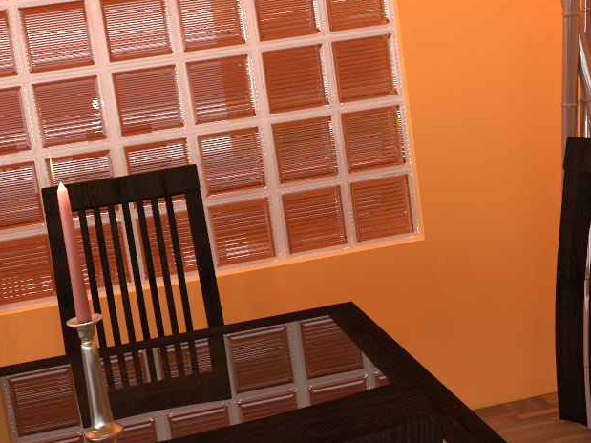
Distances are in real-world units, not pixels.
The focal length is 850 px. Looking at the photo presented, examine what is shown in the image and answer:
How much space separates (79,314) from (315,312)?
18.3 inches

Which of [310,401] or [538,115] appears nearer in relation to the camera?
[310,401]

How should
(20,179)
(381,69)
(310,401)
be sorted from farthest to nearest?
(381,69) → (20,179) → (310,401)

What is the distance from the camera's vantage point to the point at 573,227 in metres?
1.19

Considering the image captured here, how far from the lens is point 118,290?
6.72 feet

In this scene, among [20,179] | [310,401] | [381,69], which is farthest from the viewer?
[381,69]

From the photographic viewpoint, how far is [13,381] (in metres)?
1.17

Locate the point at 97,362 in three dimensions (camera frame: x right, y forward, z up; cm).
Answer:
(-22, 94, -16)

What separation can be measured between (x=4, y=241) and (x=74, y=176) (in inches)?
8.8

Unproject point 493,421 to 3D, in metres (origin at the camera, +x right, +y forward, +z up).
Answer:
(0.49, 2.18, -0.50)

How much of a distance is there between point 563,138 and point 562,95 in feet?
0.32

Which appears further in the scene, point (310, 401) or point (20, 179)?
point (20, 179)

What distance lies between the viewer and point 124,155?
199 centimetres

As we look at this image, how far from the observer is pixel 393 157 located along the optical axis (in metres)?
2.13

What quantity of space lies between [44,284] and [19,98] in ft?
1.45

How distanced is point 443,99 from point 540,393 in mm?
828

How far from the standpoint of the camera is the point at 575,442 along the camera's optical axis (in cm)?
114

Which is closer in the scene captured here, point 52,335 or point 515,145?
point 52,335

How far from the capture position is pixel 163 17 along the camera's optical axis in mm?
1960

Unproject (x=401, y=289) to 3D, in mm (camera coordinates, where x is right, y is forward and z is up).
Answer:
(268, 2172, -172)

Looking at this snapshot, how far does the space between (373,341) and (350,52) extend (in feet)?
3.56

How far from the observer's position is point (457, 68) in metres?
2.11

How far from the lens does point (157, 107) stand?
78.3 inches
